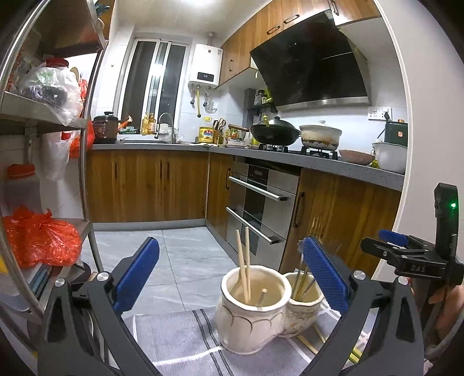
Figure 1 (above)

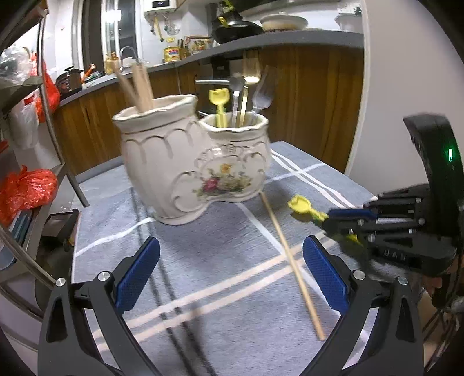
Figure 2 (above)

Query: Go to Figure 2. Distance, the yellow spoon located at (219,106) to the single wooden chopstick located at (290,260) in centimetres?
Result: about 20.1 centimeters
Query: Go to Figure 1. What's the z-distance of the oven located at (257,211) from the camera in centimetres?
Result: about 93.4 centimeters
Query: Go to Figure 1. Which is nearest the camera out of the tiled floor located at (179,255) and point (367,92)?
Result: point (367,92)
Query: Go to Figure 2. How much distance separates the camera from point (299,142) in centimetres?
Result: about 53.8 centimeters
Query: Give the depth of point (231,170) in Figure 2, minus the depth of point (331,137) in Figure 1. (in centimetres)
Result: -58.2 centimeters
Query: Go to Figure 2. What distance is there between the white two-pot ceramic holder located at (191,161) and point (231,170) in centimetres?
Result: about 4.7 centimeters
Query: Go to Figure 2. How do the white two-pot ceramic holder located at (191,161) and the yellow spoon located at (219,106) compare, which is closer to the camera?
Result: the white two-pot ceramic holder
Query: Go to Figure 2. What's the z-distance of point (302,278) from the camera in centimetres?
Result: about 14.0 centimeters
